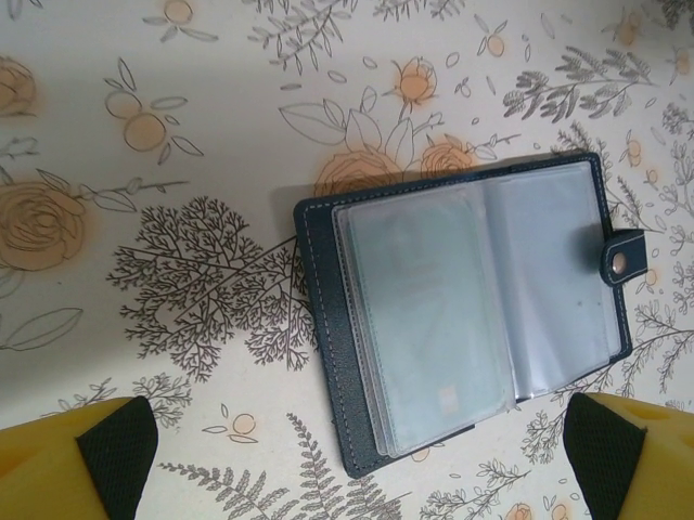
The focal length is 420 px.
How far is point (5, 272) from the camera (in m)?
0.120
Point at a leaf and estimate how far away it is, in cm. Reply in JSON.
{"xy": [51, 325], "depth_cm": 12.4}
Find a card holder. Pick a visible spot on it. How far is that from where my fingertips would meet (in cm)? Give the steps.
Where the fingertips would meet: at (358, 415), depth ≈ 9.4 cm
Card holder: at (466, 291), depth ≈ 16.8 cm
Ahead = object depth - fingertip depth = 16.8 - 9.4 = 7.4 cm
Right of the fingertips ≈ 4.4 cm
Down from the fingertips ≈ -2.2 cm
Distance = sqrt(ahead^2 + right^2 + down^2) = sqrt(7.4^2 + 4.4^2 + (-2.2)^2) = 8.9 cm
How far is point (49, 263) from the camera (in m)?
0.124
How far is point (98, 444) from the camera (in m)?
0.075
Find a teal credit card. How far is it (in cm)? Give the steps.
Location: (432, 324)
Opposite edges: (406, 196), (447, 434)
Apparent size = sqrt((447 - 406)^2 + (434 - 196)^2) = 242 px
True size ≈ 9.3 cm
Distance from the camera = focal length * true size / apparent size = 420 * 9.3 / 242 = 16.1 cm
